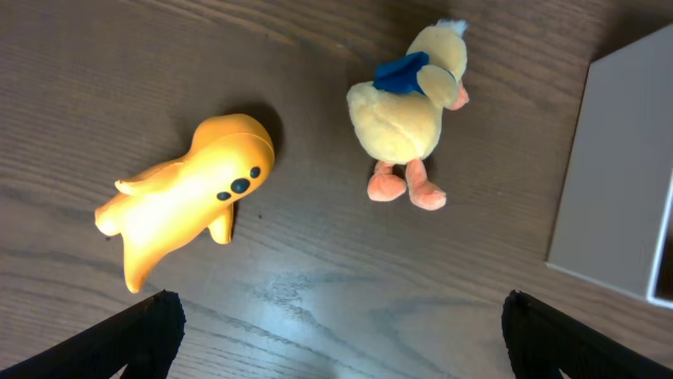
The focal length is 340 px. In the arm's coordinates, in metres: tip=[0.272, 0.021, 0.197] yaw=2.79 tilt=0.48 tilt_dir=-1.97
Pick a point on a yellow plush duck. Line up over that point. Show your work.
Yellow plush duck: pixel (398, 103)
Spot straight below the gripper: (331, 233)
Offset right in the picture ≈ 0.046 m
Offset up in the picture ≈ 0.099 m
Picture right, in the arm's axes = (cos(yaw), sin(yaw)) = (cos(2.79), sin(2.79)) = (-0.939, 0.344)
Picture up, in the arm's axes = (-sin(yaw), cos(yaw)) = (-0.344, -0.939)
Move = offset right × picture right + offset up × picture up = 0.046 × (-0.939, 0.344) + 0.099 × (-0.344, -0.939) = (-0.077, -0.077) m
Goal = tip + move = (0.272, 0.021) + (-0.077, -0.077) = (0.195, -0.056) m
Length of the move = √((-0.077)² + (-0.077)²) = 0.109 m
Lined up before moving (within 0.02 m)? 0.109 ≥ 0.02, so no
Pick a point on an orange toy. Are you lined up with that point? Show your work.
Orange toy: pixel (174, 201)
Spot straight below the gripper: (331, 233)
Offset right in the picture ≈ -0.111 m
Offset up in the picture ≈ 0.027 m
Picture right, in the arm's axes = (cos(yaw), sin(yaw)) = (cos(2.79), sin(2.79)) = (-0.939, 0.344)
Picture up, in the arm's axes = (-sin(yaw), cos(yaw)) = (-0.344, -0.939)
Move = offset right × picture right + offset up × picture up = -0.111 × (-0.939, 0.344) + 0.027 × (-0.344, -0.939) = (0.095, -0.064) m
Goal = tip + move = (0.272, 0.021) + (0.095, -0.064) = (0.367, -0.043) m
Length of the move = √(0.095² + (-0.064)²) = 0.115 m
Lined up (within 0.02 m)? 0.115 ≥ 0.02, so no
